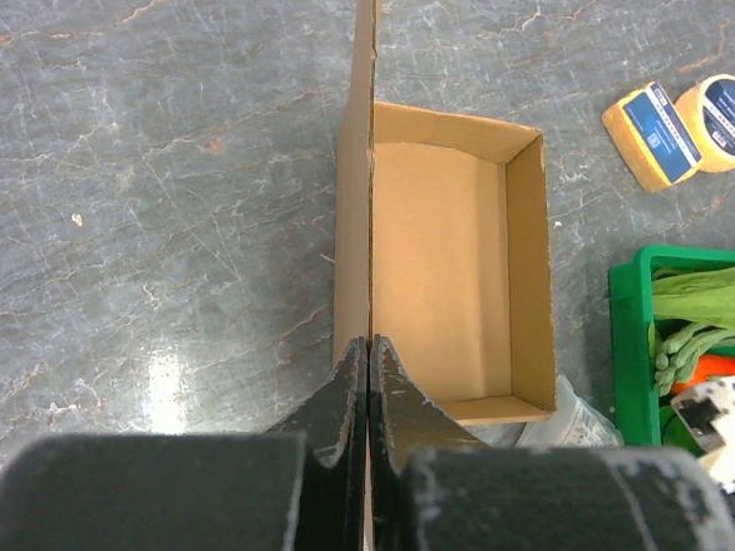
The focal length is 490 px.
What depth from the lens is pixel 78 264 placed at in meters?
0.396

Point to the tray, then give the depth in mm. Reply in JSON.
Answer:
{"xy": [450, 269], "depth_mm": 477}

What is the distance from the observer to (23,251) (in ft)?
1.270

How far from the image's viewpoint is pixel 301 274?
1.449 feet

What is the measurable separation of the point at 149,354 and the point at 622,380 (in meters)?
0.452

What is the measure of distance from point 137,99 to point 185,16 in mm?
90

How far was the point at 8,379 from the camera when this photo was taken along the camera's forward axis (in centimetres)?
37.4

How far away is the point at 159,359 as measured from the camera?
1.321 ft

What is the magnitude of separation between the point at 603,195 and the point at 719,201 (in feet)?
0.560

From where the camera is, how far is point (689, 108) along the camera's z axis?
1.796ft

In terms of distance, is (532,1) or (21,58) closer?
(21,58)

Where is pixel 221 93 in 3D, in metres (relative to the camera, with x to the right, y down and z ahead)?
(-0.131, -0.163, 0.443)

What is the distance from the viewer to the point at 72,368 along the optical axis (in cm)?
38.5

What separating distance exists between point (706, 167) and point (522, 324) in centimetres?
31.8

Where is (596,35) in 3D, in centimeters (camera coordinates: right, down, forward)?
(26.7, -27.9, 56.6)

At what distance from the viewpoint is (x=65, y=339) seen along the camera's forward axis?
1.269ft

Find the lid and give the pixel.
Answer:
(358, 206)

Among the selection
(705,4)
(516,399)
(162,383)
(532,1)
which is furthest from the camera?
(705,4)

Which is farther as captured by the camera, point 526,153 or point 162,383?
point 526,153
